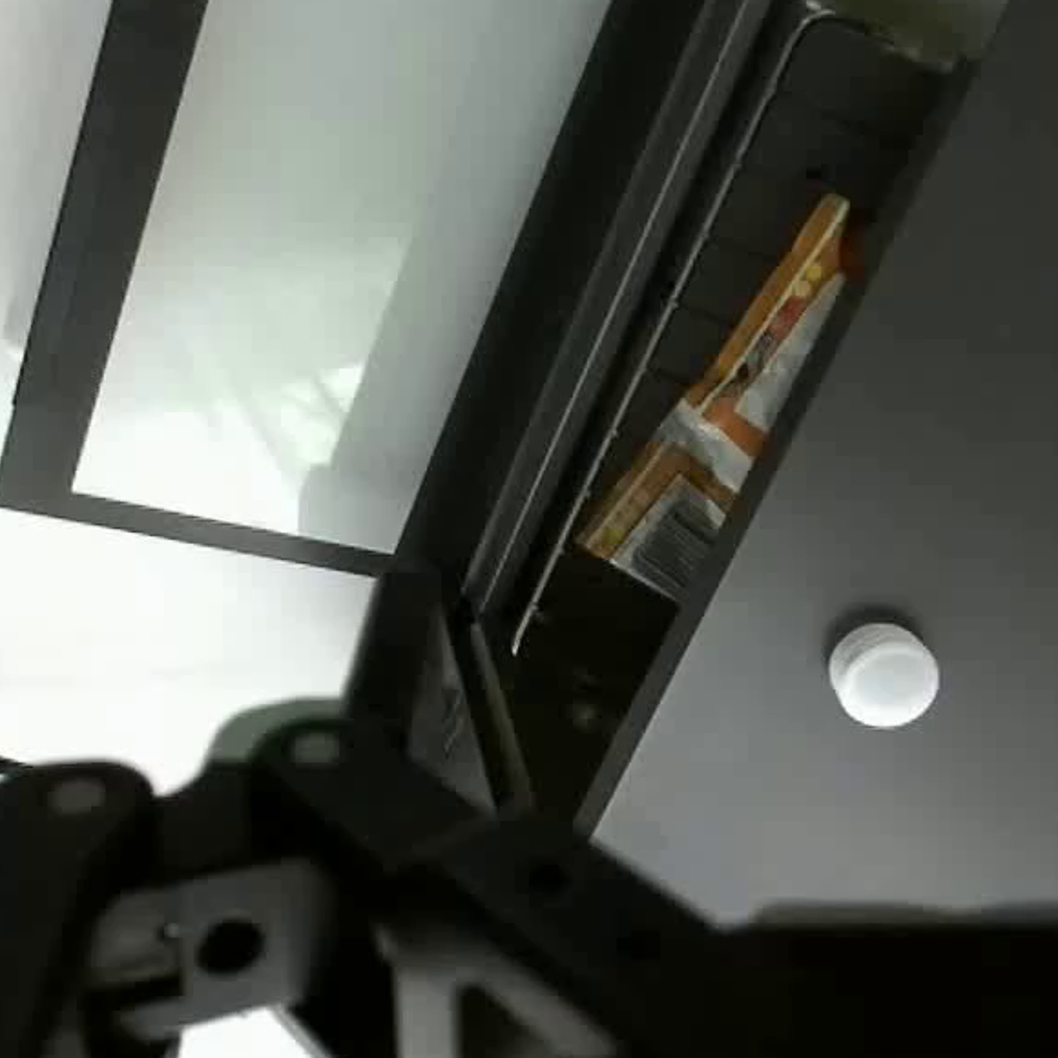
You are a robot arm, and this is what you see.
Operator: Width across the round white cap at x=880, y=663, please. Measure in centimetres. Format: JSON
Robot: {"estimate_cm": 3}
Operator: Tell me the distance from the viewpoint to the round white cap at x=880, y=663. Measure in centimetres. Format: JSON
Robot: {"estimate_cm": 34}
